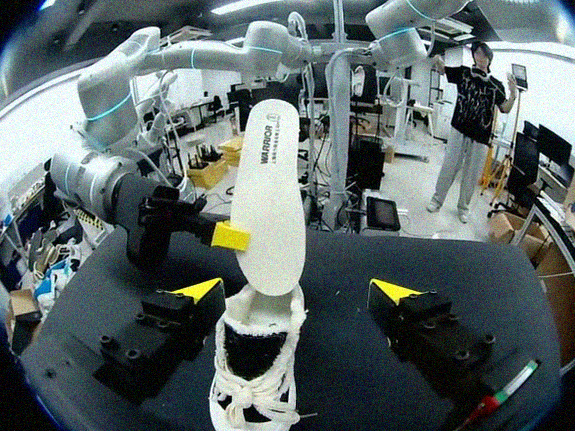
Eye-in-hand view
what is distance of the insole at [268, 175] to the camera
23 cm
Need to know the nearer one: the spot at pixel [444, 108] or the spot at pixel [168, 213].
The spot at pixel [168, 213]
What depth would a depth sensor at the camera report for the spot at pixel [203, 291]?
9 cm
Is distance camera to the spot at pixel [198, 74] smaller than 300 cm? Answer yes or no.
No
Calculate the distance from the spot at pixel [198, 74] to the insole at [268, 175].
660 cm
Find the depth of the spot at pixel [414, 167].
245 cm
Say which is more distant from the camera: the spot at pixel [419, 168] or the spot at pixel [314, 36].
The spot at pixel [314, 36]
